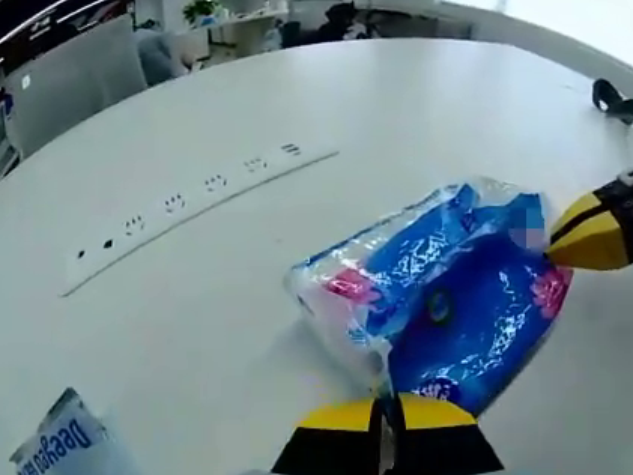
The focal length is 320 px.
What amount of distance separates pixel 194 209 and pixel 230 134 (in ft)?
0.46

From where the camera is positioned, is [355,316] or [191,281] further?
[191,281]

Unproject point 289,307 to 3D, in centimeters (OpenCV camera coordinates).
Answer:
(-1.6, 4.0, 18.2)

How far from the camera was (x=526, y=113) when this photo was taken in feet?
1.36

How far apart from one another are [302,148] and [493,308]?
247 mm

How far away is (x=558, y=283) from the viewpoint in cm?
13.6

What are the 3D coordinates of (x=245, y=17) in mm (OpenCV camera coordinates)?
(-789, -2123, 2508)

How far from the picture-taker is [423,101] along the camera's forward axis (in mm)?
418

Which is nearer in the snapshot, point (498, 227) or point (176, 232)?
point (498, 227)

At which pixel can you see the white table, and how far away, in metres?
(239, 87), 0.509 metres

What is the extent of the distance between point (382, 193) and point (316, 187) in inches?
2.18

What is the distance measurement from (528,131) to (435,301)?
38.1 cm

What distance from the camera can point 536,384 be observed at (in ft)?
0.42

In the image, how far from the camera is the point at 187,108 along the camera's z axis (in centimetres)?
46.0

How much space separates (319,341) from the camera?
0.540ft

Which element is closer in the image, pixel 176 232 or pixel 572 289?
pixel 572 289

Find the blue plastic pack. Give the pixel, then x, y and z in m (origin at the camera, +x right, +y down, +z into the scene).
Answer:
[444,293], at (0.056, 0.025, 0.130)

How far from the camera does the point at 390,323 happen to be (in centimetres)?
12.0

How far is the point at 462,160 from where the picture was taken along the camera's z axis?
293 millimetres
